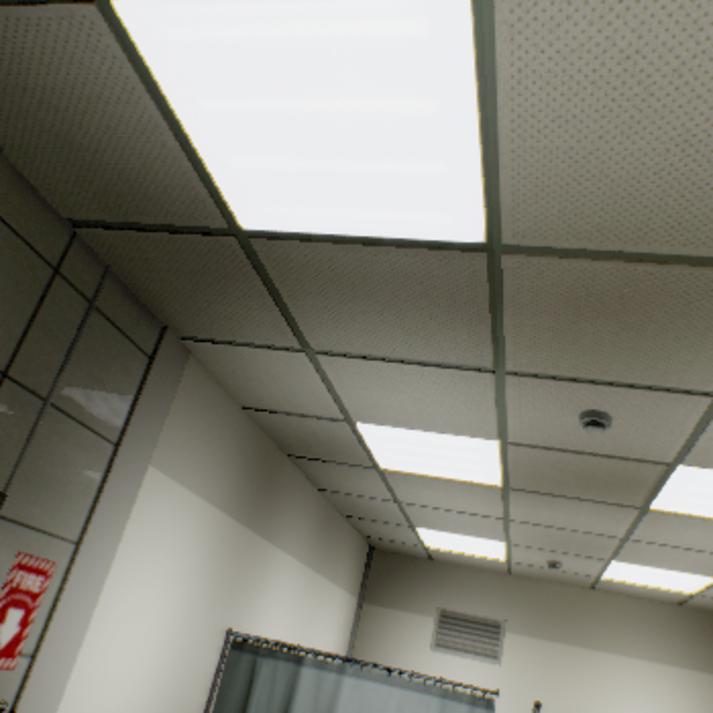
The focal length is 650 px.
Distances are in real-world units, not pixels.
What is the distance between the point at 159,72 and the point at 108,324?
1.52m

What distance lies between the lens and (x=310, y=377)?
379cm

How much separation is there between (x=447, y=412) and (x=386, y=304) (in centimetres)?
118

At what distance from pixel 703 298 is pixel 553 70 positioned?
113 centimetres

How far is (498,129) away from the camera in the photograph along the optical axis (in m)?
1.82

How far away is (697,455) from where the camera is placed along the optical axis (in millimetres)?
3542

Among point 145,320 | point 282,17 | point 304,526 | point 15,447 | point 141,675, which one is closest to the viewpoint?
point 282,17

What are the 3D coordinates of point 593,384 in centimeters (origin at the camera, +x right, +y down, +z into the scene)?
(114, 13, 307)

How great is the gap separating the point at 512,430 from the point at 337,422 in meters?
1.20

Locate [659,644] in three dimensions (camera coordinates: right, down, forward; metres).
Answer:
(3.59, 3.41, 7.53)

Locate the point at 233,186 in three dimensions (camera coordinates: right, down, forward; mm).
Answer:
(-431, -603, 2343)

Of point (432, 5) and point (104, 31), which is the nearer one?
point (432, 5)

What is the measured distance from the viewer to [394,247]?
8.03ft

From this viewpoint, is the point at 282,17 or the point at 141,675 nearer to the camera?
the point at 282,17

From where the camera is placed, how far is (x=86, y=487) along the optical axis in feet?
10.2

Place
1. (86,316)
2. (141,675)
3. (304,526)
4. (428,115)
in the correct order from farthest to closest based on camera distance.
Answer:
(304,526), (141,675), (86,316), (428,115)

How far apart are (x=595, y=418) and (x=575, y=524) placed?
2449 mm

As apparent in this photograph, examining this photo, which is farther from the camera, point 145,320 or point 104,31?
point 145,320

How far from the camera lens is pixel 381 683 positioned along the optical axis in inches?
163

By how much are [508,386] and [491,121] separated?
173cm

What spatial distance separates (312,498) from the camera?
243 inches

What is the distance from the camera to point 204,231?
8.78 ft

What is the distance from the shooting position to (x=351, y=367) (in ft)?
11.6
